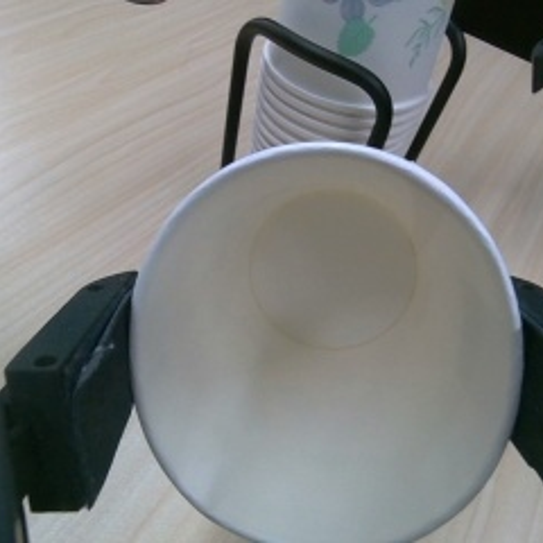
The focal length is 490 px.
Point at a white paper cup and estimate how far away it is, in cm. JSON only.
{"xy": [326, 322], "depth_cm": 12.0}
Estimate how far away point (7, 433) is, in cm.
6.2
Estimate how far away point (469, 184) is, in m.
0.36
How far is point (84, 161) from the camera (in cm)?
30.1
